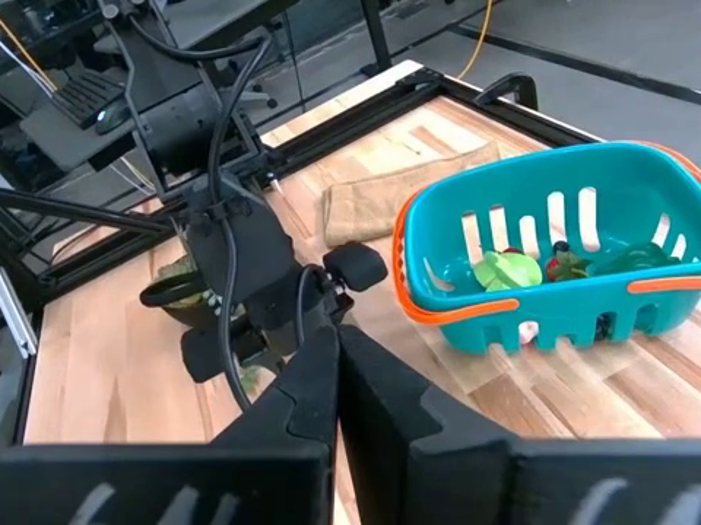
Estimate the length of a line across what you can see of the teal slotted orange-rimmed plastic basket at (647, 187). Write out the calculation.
Physical size: about 17.1 cm
Opposite edges: (557, 149), (586, 345)
Apparent size = sqrt((586 - 557)^2 + (345 - 149)^2) = 198 px
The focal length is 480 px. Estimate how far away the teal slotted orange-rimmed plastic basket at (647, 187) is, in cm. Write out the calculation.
Distance = focal length * physical size / apparent size = 480 * 17.1 / 198 = 41.5 cm
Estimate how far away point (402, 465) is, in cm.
6.1
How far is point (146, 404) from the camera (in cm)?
52.4
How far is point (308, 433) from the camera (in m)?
0.060
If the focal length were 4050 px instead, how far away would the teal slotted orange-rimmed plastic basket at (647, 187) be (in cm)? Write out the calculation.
Distance = focal length * physical size / apparent size = 4050 * 17.1 / 198 = 349.8 cm
